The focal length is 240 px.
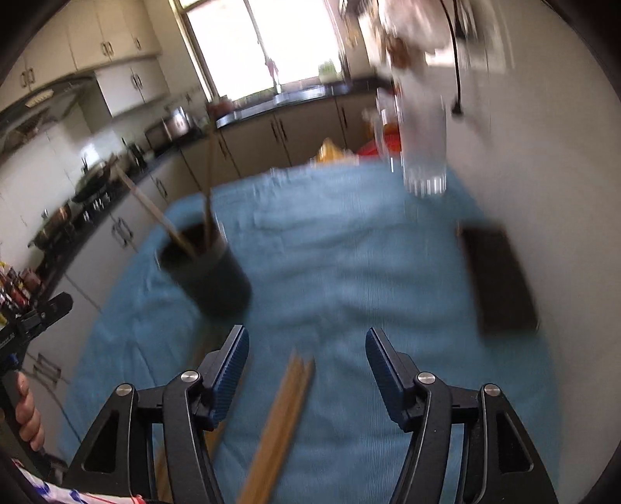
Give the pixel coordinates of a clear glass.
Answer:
(423, 167)

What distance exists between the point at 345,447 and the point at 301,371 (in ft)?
0.278

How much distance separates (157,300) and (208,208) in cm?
21.2

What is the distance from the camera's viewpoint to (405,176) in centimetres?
37.3

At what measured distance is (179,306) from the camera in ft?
1.026

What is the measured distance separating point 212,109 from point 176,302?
1.698m

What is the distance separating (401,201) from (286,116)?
1162 millimetres

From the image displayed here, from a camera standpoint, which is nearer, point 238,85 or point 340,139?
point 340,139

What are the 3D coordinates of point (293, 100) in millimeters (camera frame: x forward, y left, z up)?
(1123, 76, 963)

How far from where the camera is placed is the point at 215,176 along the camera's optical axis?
59.79 inches

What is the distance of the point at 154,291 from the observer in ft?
1.156

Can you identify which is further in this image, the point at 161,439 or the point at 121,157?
the point at 121,157

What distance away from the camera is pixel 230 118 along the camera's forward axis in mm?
1331

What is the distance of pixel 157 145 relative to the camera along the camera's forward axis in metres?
1.294

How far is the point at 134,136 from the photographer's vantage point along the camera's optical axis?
1.409 meters

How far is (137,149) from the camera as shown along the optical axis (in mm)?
1341

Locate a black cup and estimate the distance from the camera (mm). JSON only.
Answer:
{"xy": [210, 271], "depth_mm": 223}

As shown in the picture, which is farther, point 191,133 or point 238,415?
point 191,133

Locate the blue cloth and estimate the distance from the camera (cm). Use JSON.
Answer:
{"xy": [349, 240], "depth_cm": 31.6}

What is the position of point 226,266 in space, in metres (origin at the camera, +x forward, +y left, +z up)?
(0.239, 0.083, 0.002)
